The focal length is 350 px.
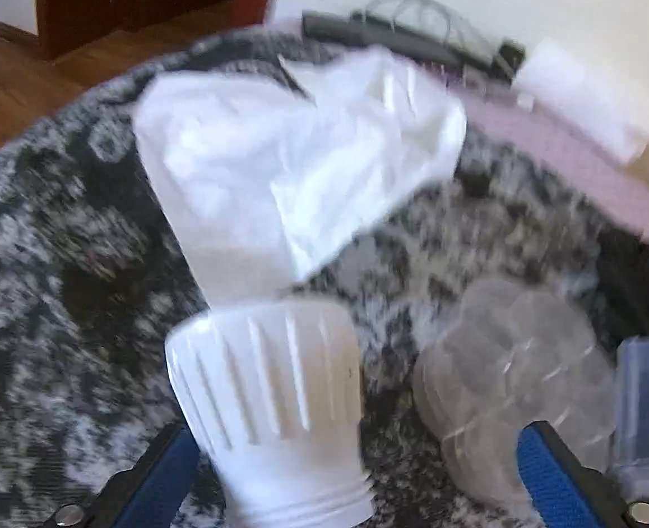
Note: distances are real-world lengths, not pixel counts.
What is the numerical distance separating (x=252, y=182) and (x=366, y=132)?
6.9 cm

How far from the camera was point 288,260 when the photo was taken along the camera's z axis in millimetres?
180

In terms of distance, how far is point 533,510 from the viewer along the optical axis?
0.129 meters

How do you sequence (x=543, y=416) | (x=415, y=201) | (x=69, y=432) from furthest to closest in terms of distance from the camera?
(x=415, y=201), (x=543, y=416), (x=69, y=432)

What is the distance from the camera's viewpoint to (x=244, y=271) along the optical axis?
0.175 meters

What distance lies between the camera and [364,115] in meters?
0.190

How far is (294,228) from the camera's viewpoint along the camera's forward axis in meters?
0.180

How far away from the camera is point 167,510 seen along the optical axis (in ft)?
0.212

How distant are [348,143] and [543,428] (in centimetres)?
16.4

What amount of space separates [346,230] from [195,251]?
0.080 m

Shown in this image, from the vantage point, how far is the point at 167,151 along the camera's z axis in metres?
0.205

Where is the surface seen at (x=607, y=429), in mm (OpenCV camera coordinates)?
(200, 113, 164)

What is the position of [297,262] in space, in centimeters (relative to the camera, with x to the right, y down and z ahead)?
(-1.4, -0.1, 18.0)

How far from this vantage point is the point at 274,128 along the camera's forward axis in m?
0.191

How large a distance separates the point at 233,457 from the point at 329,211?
130 mm

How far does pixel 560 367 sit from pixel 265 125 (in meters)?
0.244

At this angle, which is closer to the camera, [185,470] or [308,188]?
[185,470]

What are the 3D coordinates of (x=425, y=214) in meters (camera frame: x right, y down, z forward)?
(0.073, -0.037, 0.247)

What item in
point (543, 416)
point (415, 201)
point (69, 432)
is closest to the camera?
point (69, 432)

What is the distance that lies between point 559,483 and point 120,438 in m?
0.162

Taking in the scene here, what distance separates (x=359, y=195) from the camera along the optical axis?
0.180 meters

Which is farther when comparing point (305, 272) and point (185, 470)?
point (305, 272)

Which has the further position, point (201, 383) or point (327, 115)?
point (327, 115)
